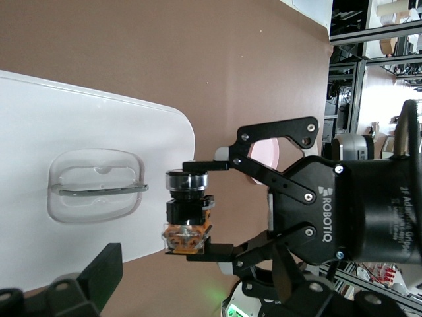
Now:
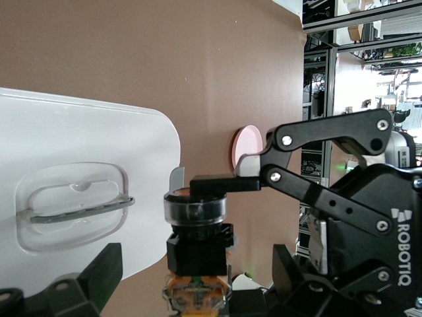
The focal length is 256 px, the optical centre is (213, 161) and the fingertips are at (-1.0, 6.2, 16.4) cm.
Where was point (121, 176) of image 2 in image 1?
[139, 165]
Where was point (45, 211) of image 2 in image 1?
[72, 187]
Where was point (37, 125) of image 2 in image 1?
[72, 113]
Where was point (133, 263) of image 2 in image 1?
[143, 246]
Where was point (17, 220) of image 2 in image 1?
[48, 192]
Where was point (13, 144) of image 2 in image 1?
[51, 128]
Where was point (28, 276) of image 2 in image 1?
[53, 242]
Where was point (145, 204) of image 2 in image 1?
[157, 192]
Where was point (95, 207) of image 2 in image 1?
[113, 189]
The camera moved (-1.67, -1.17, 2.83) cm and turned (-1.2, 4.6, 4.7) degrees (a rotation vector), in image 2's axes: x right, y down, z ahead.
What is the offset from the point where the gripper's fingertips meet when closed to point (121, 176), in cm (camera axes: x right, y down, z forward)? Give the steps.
In image 1: (139, 165)
Lens distortion: small
With the camera's turn undone = (139, 165) rotated by (1.2, -4.6, -4.7) degrees = (117, 167)
Shift in y = 167 - 176 = -9 px, too small to triangulate
Estimated depth ~ 33.1 cm
Right of the camera = (x - centre x) * depth / focal length = (121 - 213) * 33.1 / 256 = -11.9 cm
Down from the camera = (y - centre y) * depth / focal length = (176 - 161) * 33.1 / 256 = 1.9 cm
From the fingertips = (right, down, depth) - fingertips = (-11.9, 1.9, 33.1) - (-1.0, 6.2, 16.4) = (-10.9, -4.3, 16.7) cm
Would closing now pinch that exact spot? no
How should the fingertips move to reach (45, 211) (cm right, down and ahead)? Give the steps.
In image 1: (72, 187)
Lens distortion: small
With the camera's turn undone = (72, 187) rotated by (1.2, -4.6, -4.7) degrees = (47, 196)
Shift in y = 196 - 211 = -15 px
Pixels from centre = 196 - 161 = 35 px
Depth = (focal length * move down - pixels from centre * move ahead) / shift = (256 * (-1.17) - 35 * 2.83) / (-15) = (-299.52 - 99.05) / (-15) = -398.57 / (-15) = 26.6 cm
Right of the camera = (x - centre x) * depth / focal length = (45 - 213) * 26.6 / 256 = -17.5 cm
Down from the camera = (y - centre y) * depth / focal length = (211 - 161) * 26.6 / 256 = 5.2 cm
From the fingertips = (right, down, depth) - fingertips = (-17.5, 5.2, 26.6) - (-1.0, 6.2, 16.4) = (-16.5, -1.0, 10.2) cm
Would closing now pinch that exact spot? no
